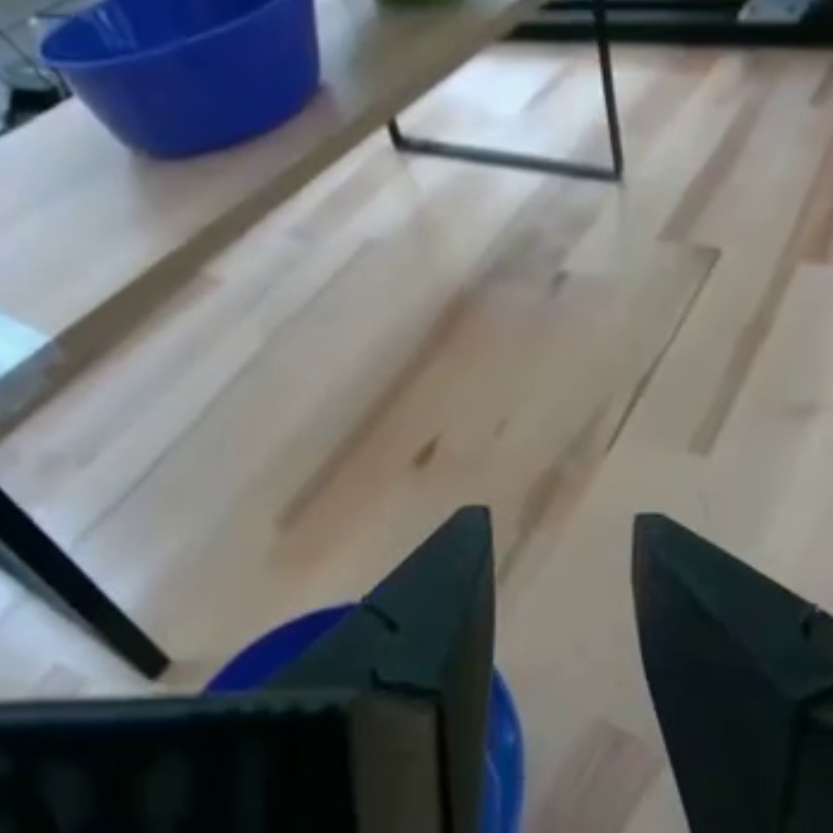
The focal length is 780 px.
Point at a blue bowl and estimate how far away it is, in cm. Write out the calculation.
Pixel: (187, 56)
Edges: (75, 88), (314, 35)
Span in the image = √((314 - 75)² + (88 - 35)²) = 245 px
Actual span ≈ 9.4 cm
Distance from the camera = focal length · actual span / span in the image = 780 · 9.4 / 245 = 29.9 cm
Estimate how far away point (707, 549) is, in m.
0.091
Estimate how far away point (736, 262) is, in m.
0.453
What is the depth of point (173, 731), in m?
0.036
